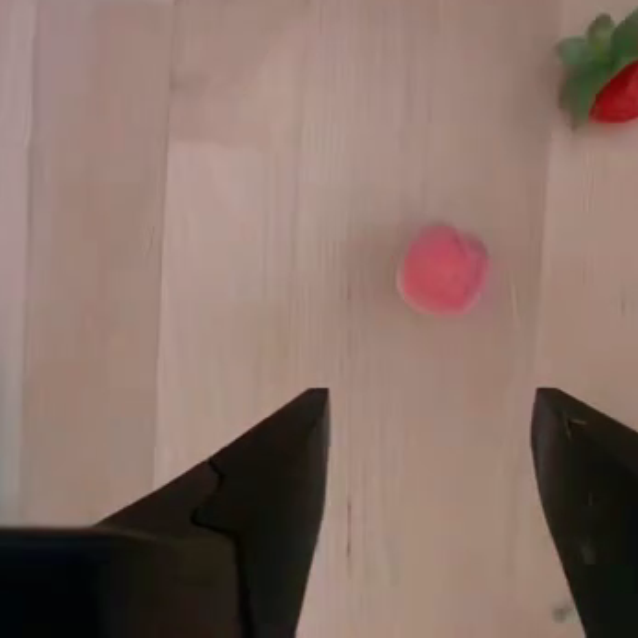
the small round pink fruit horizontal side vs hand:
right
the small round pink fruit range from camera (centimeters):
20
